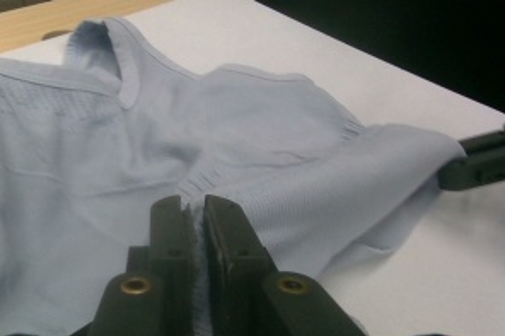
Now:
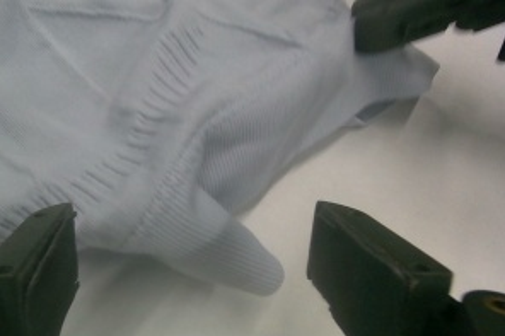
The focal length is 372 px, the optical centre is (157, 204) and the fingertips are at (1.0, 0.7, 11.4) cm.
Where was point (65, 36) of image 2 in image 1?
[103, 213]
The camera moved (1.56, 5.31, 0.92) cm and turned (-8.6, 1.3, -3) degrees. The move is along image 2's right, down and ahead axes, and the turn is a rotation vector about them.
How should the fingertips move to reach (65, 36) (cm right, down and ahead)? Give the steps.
Same point in image 1: (103, 213)
Lens distortion: small
Without the rotation = (103, 213) rotated by (8.6, -1.3, 3) degrees = (95, 154)
Parallax in y = 154 − 36 = 118 px
Pixels from centre = 154 − 204 = -50 px
Depth = (focal length × move down − pixels from centre × move ahead) ÷ parallax = (372 × 5.31 − (-50) × 0.92) ÷ 118 = (1975.32 − (-46)) ÷ 118 = 2021.32 ÷ 118 = 17.1 cm
Right of the camera = (x − centre x) × depth ÷ focal length = (65 − 157) × 17.1 ÷ 372 = -4.2 cm
Down from the camera = (y − centre y) × depth ÷ focal length = (36 − 204) × 17.1 ÷ 372 = -7.7 cm
From the fingertips = (right, down, depth) − fingertips = (-4.2, -7.7, 17.1) − (1.0, 0.7, 11.4) = (-5.2, -8.4, 5.7) cm
Between the fingers? no
